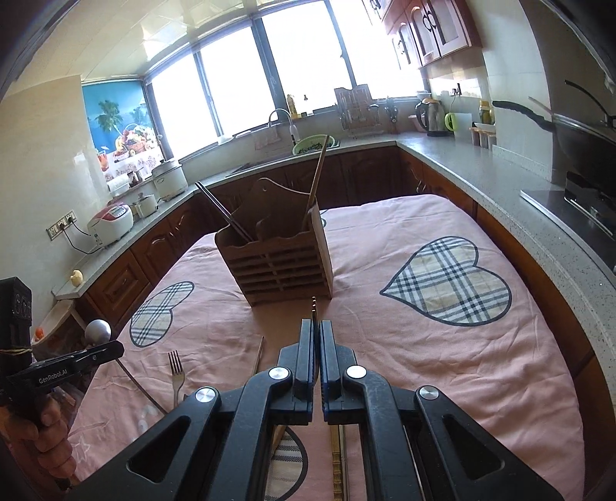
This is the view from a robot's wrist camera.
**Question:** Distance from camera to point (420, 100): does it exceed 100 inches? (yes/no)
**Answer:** no

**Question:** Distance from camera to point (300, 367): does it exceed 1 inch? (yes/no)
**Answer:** yes

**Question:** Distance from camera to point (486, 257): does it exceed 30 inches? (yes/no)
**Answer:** no

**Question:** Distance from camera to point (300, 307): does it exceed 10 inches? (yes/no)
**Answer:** yes

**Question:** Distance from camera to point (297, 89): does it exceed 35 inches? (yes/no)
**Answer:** yes

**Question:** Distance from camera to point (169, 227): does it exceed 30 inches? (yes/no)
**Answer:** yes

